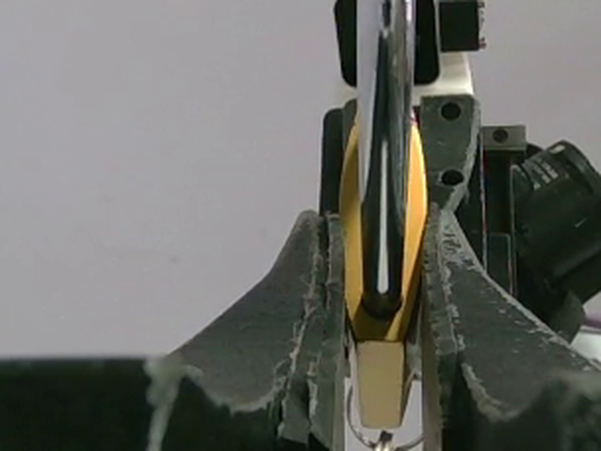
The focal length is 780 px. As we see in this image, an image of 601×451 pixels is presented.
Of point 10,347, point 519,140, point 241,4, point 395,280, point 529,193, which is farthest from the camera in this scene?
point 10,347

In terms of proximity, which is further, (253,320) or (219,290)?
(219,290)

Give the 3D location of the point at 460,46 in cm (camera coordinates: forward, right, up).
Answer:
(29.7, 6.3, 7.1)

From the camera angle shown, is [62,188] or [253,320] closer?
[253,320]

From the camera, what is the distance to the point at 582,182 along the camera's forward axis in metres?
0.34

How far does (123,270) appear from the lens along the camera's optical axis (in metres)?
0.83

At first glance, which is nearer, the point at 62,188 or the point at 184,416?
the point at 184,416

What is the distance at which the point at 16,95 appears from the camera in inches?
31.40

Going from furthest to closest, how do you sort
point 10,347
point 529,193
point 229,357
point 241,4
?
1. point 10,347
2. point 241,4
3. point 529,193
4. point 229,357

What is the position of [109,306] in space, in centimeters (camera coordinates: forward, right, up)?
(84.4, -19.6, -8.1)

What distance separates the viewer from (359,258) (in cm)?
11.9

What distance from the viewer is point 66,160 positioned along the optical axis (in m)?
0.81

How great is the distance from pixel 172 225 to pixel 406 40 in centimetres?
71.1

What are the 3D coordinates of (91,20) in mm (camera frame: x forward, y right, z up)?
(761, -203, 200)

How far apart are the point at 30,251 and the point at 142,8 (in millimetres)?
282

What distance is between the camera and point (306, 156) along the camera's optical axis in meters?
0.76

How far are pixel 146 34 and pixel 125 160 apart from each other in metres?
0.13

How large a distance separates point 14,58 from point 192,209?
23.1cm

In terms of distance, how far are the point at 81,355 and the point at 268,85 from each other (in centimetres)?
35.6

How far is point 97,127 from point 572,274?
1.842ft

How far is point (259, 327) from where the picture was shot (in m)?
0.09

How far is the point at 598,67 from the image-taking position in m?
0.68

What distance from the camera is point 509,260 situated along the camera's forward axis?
1.048 ft
